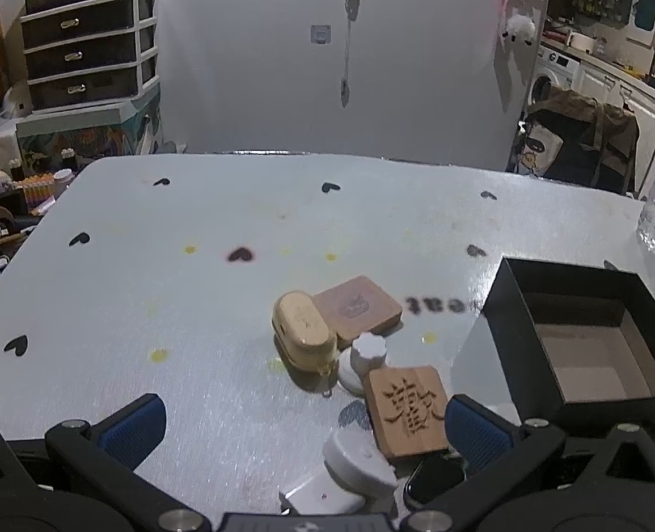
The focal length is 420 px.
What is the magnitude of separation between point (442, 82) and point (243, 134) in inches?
24.62

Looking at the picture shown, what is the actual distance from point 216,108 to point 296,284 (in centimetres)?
94.1

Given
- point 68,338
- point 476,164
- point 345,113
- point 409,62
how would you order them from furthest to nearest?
1. point 476,164
2. point 345,113
3. point 409,62
4. point 68,338

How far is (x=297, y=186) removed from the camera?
60.2 cm

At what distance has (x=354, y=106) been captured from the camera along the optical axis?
47.53 inches

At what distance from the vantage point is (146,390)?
12.64 inches

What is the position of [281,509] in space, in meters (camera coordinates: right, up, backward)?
(-0.030, -0.166, -0.256)

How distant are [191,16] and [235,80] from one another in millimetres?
238

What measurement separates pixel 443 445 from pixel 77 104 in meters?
1.097

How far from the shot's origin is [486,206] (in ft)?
2.007

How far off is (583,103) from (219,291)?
1263 millimetres

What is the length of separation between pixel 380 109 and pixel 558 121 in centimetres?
57.0

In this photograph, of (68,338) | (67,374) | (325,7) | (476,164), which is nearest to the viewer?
(67,374)

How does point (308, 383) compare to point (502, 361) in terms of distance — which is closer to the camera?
point (308, 383)

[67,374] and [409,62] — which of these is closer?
[67,374]

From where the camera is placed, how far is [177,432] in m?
0.295

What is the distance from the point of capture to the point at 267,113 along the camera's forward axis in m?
1.205

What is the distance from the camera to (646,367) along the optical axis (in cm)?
36.4

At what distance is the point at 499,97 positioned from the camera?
1.187 m

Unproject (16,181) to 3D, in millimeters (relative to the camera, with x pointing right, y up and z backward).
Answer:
(-774, 231, -840)

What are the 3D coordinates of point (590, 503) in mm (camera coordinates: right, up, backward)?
(47, -40, -55)

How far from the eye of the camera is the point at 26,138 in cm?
86.2

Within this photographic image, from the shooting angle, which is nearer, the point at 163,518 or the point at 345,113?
the point at 163,518
